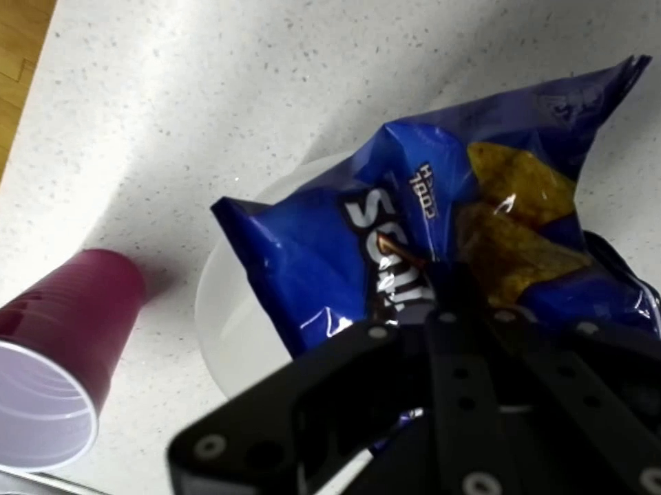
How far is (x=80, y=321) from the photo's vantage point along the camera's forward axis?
0.283 meters

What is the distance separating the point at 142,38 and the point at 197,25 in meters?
0.033

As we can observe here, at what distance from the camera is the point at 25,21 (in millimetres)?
1131

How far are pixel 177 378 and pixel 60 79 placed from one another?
9.23 inches

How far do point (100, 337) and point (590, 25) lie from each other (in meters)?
0.325

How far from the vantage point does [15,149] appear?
0.323 metres

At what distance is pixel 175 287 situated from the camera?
1.208 feet

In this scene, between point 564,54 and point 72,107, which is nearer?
point 564,54

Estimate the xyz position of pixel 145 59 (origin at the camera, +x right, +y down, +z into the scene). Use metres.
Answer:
(-0.105, -0.108, 0.292)

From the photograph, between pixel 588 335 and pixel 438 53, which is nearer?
pixel 588 335

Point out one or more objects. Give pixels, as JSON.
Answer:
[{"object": "crinkled packet", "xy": [421, 199]}]

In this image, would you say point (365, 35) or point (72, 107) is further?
point (72, 107)

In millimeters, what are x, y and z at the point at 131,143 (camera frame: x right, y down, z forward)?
(-123, -65, 317)

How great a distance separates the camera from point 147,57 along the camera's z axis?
29.2cm

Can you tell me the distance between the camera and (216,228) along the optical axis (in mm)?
343

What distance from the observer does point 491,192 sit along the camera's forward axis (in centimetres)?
14.8

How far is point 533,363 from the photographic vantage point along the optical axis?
0.322 feet

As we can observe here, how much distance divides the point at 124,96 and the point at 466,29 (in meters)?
0.202
